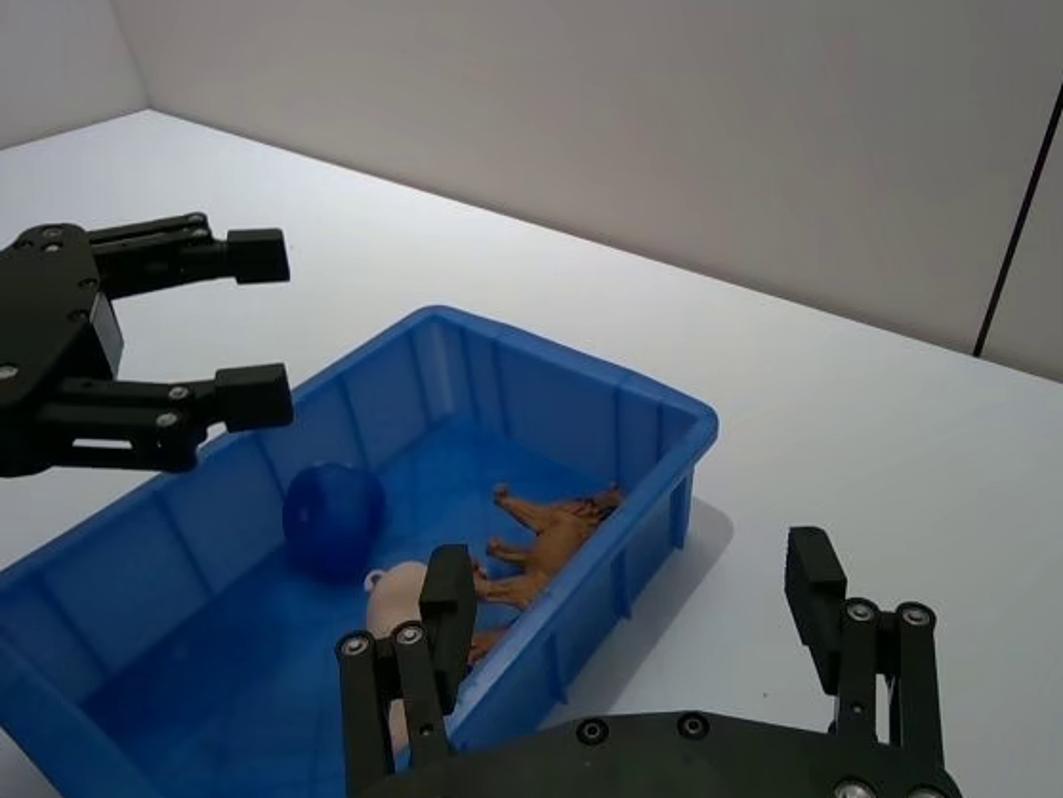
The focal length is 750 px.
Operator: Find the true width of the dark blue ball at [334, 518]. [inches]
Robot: 1.7in.
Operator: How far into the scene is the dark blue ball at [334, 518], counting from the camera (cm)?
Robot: 33.3cm.
